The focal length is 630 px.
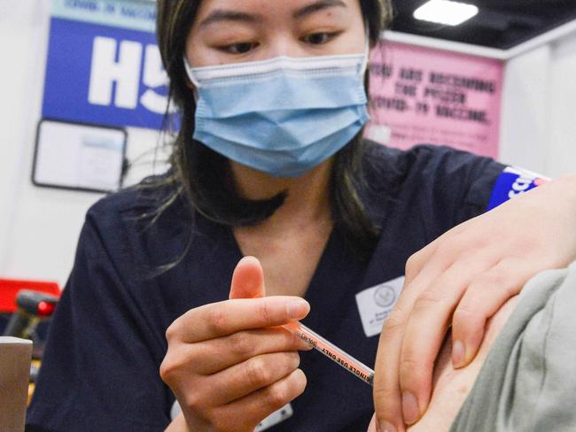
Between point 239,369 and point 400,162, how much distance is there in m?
0.60

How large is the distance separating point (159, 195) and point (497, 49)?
8.44 ft

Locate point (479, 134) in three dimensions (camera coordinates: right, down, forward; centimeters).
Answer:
(97, -41, 318)

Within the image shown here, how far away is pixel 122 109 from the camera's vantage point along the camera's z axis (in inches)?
101

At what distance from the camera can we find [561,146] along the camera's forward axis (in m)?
2.93

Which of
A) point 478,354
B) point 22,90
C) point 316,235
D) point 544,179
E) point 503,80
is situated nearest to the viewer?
point 478,354

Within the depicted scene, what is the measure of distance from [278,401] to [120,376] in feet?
1.16

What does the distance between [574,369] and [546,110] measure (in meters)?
2.99

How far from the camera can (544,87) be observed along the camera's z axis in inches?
119

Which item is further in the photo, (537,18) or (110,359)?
(537,18)

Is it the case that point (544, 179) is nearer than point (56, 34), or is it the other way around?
point (544, 179)

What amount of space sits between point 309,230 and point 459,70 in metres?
2.34

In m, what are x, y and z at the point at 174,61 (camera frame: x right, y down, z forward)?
(-0.19, -0.25, 1.04)

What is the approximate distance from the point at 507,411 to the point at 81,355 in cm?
74

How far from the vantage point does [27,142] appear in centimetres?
250

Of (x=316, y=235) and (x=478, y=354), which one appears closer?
(x=478, y=354)

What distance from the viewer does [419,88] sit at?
308cm

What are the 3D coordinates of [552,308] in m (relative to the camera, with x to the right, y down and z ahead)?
(0.14, 0.05, 0.33)

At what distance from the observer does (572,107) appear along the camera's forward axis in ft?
9.46

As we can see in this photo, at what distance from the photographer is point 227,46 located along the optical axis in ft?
3.19

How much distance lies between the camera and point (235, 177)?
1.12 metres

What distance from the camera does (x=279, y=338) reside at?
63 centimetres

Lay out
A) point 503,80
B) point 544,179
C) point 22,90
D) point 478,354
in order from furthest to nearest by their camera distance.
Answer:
point 503,80 > point 22,90 > point 544,179 > point 478,354
